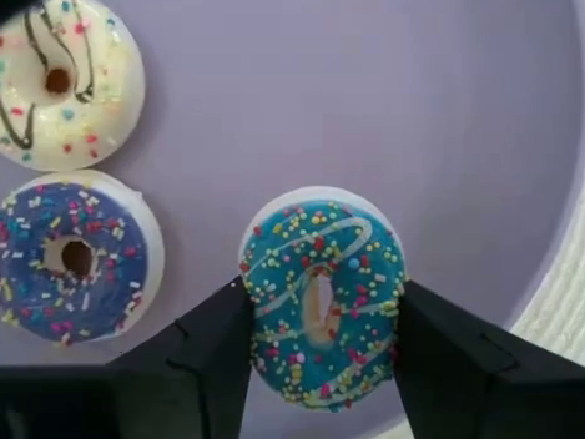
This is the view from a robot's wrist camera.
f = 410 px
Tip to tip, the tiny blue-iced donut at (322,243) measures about 51 millimeters.
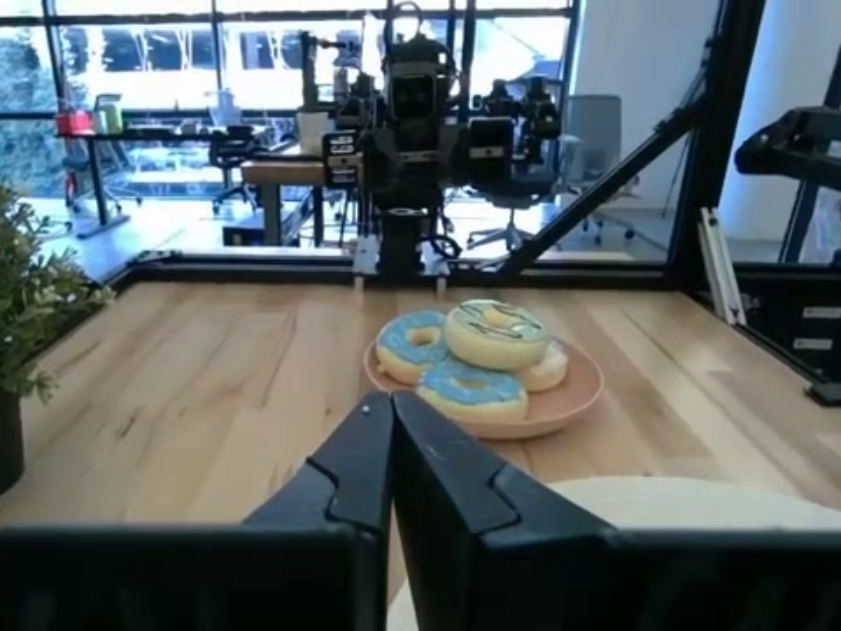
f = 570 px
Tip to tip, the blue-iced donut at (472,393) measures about 78 millimeters.
